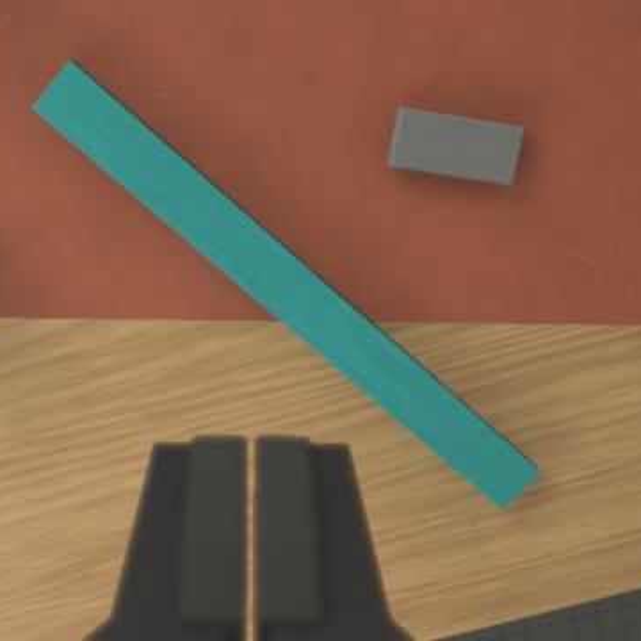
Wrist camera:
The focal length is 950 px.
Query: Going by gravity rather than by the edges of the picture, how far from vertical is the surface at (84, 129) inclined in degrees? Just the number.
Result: 90
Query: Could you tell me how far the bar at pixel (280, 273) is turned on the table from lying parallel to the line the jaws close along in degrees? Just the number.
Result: 41
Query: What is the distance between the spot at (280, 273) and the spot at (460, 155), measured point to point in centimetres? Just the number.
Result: 9
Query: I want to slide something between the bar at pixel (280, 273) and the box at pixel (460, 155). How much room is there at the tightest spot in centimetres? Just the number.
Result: 5
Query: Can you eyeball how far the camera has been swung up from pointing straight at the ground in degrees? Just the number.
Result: 17
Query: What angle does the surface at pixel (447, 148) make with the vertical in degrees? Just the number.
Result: 90
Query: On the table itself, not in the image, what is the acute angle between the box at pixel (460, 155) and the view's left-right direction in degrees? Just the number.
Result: 10
